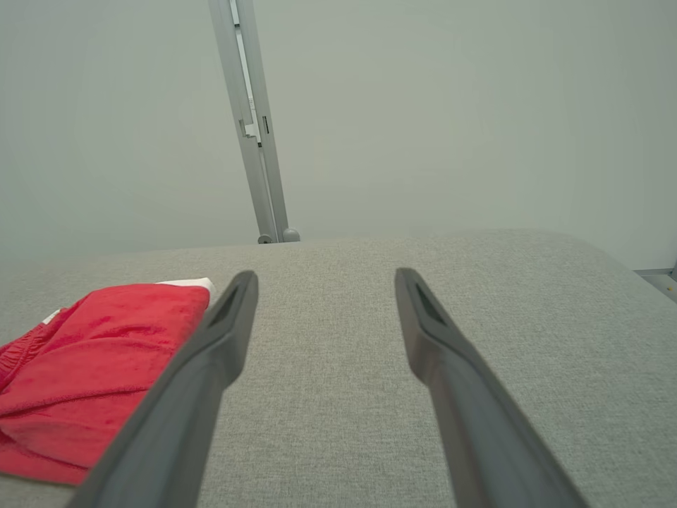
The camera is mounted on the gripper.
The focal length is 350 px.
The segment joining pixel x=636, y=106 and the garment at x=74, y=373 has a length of 0.976m.
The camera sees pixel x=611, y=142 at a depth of 0.732m.
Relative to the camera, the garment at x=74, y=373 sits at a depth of 0.233m.
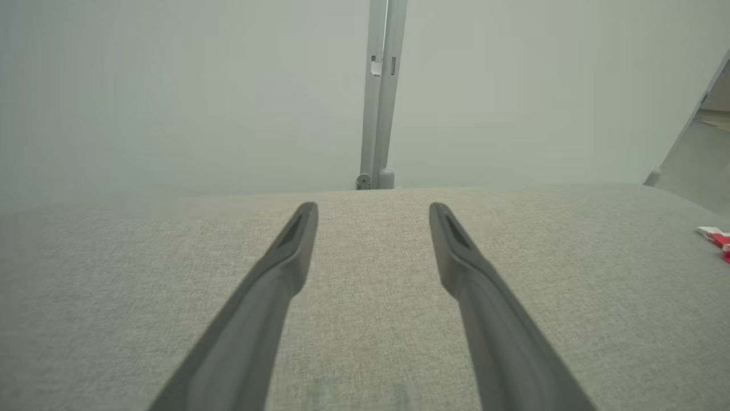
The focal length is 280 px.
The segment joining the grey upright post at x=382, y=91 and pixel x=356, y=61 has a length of 0.086m.
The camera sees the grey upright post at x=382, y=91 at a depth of 0.605m.
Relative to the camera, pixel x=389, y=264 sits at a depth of 0.243m.
